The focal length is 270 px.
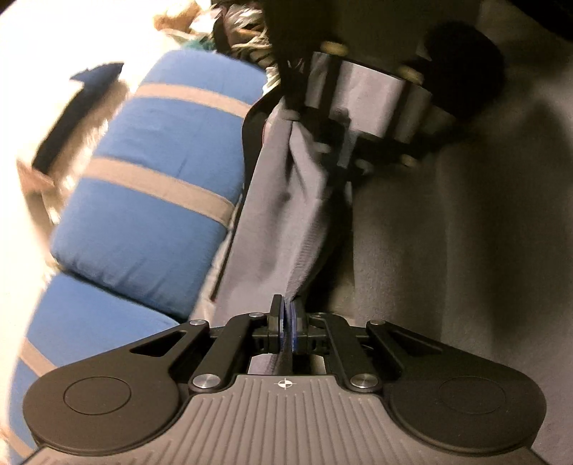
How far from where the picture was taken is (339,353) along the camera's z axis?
0.073 m

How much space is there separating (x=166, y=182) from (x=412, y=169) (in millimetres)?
404

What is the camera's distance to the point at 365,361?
6.8cm

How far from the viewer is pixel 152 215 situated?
1.331 feet

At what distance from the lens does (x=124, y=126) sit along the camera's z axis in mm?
435

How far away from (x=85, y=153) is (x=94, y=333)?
43.0 cm

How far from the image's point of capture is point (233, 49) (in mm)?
532

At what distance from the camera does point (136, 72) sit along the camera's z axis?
22.35 inches

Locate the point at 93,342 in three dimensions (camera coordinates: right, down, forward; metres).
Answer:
(-0.305, 0.161, 0.328)

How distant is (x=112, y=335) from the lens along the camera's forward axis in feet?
1.126

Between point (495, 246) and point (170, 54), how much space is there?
747 millimetres

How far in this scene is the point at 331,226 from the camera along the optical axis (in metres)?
0.160

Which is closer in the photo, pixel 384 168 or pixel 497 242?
pixel 497 242

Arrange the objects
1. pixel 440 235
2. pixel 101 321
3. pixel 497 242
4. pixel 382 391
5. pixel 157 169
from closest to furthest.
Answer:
pixel 382 391, pixel 497 242, pixel 440 235, pixel 101 321, pixel 157 169

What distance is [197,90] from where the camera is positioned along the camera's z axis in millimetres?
482

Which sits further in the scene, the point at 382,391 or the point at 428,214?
the point at 428,214

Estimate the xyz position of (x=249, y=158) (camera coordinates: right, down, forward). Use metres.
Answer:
(-0.060, -0.144, 0.448)

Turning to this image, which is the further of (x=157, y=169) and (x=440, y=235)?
(x=157, y=169)

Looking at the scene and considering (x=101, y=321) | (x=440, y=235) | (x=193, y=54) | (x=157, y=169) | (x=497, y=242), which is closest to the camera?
(x=497, y=242)

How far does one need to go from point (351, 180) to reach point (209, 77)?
512 mm

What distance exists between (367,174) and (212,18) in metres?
0.719

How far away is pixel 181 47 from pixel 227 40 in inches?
6.28

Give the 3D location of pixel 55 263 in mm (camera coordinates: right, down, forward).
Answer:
(-468, 45, 401)
